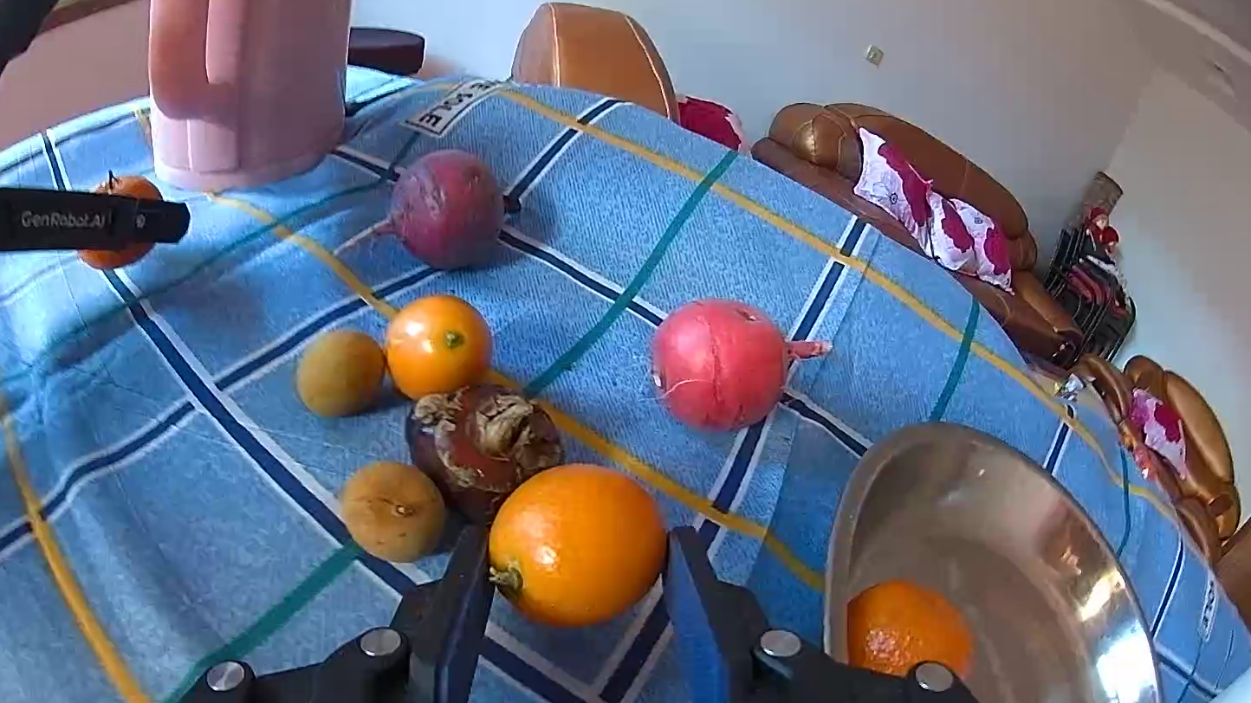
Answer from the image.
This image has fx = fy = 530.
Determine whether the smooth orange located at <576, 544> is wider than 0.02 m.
Yes

